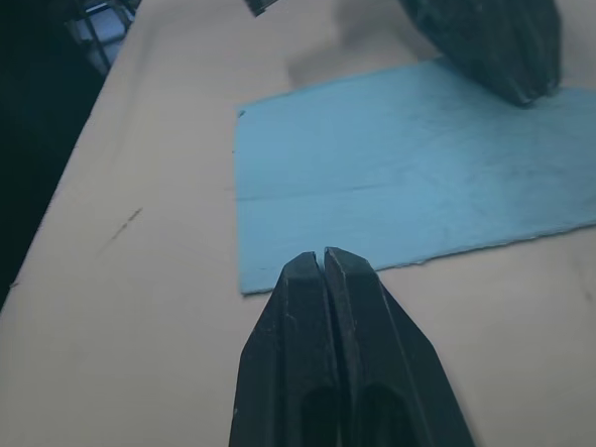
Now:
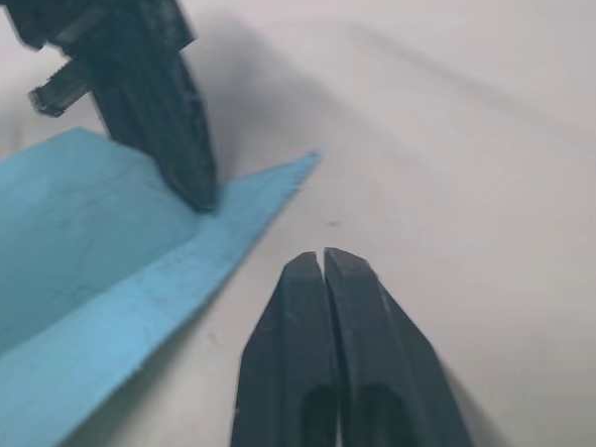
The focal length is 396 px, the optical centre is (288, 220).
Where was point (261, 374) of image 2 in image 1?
on the gripper
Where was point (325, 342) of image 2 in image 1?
on the gripper
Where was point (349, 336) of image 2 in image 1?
on the gripper
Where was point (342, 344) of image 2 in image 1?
on the gripper
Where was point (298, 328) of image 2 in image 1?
on the gripper
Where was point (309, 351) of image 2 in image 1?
on the gripper
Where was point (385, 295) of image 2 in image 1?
on the gripper
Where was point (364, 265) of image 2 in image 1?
on the gripper
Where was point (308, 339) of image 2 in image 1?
on the gripper
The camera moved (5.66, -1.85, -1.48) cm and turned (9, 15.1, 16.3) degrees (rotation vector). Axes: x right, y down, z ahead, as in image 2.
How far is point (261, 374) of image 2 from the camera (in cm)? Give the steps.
In image 1: it moves with the camera, so can't triangulate
Depth by eye ≈ 6.1 cm
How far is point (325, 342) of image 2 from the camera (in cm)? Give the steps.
In image 1: it moves with the camera, so can't triangulate
Depth by eye ≈ 6.4 cm
